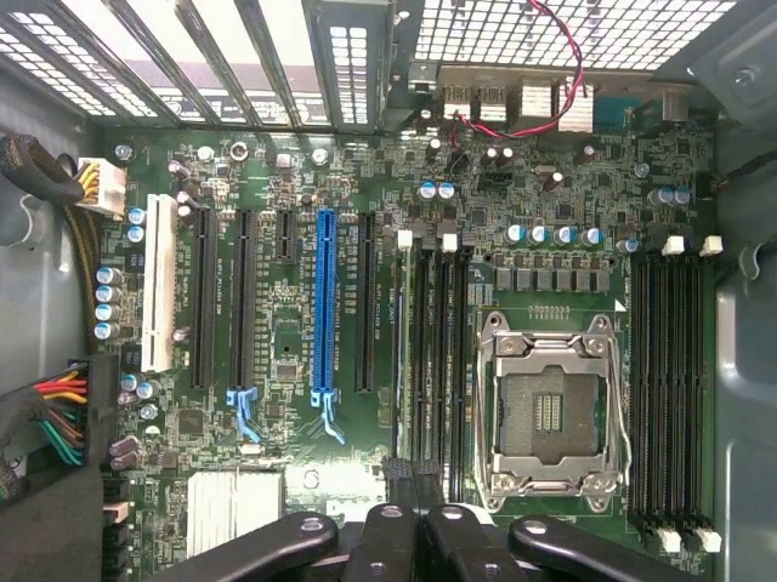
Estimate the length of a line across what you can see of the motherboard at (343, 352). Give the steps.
Actual size ≈ 30.7 cm
Edges: (119, 354), (710, 350)
Size in the image = sqrt((710 - 119)^2 + (354 - 350)^2) = 591 px
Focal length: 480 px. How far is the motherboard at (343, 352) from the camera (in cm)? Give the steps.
Depth = focal length * actual size / size in the image = 480 * 30.7 / 591 = 24.9 cm
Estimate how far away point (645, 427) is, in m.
0.249
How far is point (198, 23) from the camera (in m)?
0.157
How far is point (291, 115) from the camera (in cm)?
23.1
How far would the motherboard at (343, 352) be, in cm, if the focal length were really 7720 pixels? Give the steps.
Depth = focal length * actual size / size in the image = 7720 * 30.7 / 591 = 401.0 cm
